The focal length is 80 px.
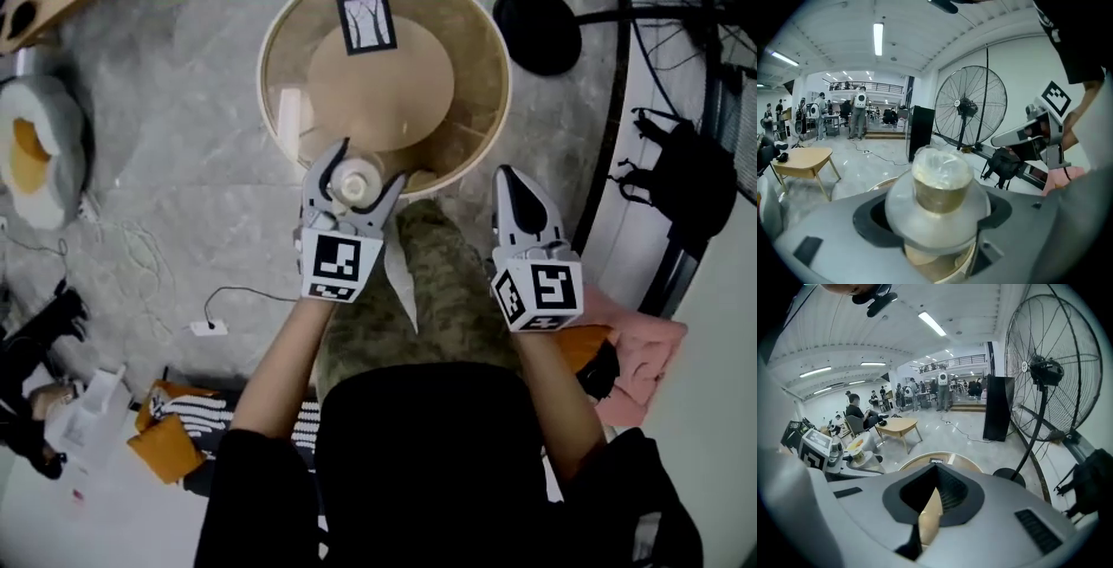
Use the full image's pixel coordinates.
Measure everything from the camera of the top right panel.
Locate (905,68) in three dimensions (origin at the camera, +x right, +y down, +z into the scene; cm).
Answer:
(-116.0, -301.7, 266.3)

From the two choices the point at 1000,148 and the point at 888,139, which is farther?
the point at 888,139

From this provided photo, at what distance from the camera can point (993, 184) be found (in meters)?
0.913

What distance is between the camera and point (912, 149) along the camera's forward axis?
1565 millimetres

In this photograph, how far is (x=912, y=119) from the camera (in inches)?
54.49

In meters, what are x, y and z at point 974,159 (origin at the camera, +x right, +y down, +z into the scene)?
(0.711, 0.296, 1.376)

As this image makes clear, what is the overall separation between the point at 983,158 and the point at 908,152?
4.691 feet

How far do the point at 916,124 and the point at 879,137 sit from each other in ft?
6.678

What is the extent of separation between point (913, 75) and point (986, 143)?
3.719m

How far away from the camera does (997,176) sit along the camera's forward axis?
34.97 inches

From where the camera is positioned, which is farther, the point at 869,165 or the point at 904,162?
the point at 904,162

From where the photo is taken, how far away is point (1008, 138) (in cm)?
15.5

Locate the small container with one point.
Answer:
(941, 183)

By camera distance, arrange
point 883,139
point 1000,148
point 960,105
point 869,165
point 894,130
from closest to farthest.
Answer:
point 960,105 < point 1000,148 < point 869,165 < point 883,139 < point 894,130

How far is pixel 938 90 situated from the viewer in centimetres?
249.7

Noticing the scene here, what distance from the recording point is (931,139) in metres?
2.434

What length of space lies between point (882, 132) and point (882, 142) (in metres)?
0.690

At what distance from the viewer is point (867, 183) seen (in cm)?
89.5
